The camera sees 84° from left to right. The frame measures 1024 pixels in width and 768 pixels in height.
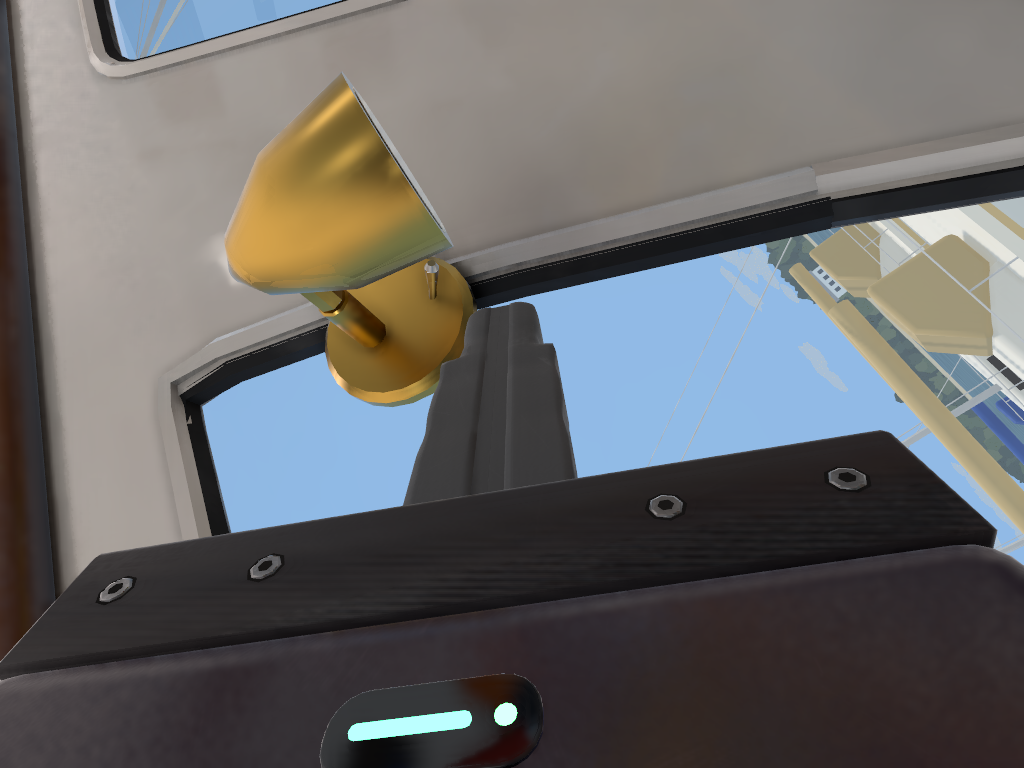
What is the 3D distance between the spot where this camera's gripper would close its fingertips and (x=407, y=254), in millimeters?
55

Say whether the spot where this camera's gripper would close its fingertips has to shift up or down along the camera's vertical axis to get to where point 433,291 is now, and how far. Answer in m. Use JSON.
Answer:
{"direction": "up", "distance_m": 0.031}

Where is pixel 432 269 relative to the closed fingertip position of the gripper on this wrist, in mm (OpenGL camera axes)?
(-36, 39, -82)

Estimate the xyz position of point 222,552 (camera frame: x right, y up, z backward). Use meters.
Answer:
(-0.039, -0.023, -0.077)

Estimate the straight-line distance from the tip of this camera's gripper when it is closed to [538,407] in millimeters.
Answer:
71

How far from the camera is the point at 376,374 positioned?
0.917 ft

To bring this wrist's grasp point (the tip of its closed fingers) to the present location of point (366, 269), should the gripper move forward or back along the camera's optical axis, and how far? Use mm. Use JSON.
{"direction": "forward", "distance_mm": 23}

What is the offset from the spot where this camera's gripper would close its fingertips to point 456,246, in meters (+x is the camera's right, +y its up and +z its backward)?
(-0.029, 0.060, -0.126)

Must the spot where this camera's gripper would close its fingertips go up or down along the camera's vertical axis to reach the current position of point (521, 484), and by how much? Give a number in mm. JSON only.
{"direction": "down", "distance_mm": 31}

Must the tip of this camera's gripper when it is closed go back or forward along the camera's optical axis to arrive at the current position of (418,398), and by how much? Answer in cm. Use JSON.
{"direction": "forward", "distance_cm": 9.2}

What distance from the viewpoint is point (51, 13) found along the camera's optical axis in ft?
1.871

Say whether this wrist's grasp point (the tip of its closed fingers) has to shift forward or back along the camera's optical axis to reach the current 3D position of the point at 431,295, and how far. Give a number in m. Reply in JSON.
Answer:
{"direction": "forward", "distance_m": 0.098}

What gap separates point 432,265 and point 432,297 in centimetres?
2.2

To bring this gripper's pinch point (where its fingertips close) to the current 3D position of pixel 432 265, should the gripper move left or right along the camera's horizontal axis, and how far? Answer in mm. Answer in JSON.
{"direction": "left", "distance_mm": 36}

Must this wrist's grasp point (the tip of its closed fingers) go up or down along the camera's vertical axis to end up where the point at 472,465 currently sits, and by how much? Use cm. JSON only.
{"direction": "down", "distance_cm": 2.9}

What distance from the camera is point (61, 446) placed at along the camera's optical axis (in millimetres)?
348

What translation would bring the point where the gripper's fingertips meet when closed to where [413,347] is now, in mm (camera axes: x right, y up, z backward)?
(-47, 4, -94)

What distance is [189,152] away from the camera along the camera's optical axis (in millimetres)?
416
